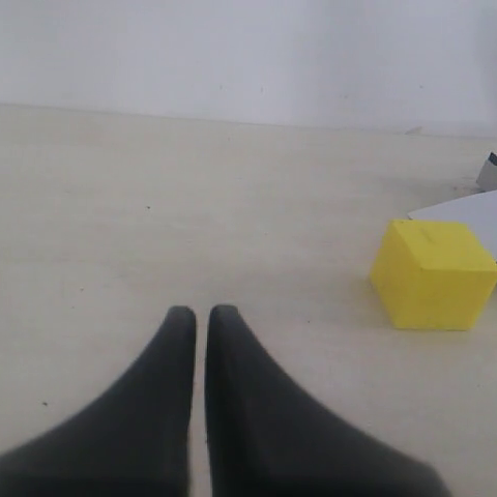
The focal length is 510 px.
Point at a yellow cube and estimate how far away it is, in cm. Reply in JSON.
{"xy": [434, 276], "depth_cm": 35.7}
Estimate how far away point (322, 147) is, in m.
0.658
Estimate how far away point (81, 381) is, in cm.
31.7
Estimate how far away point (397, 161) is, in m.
0.642
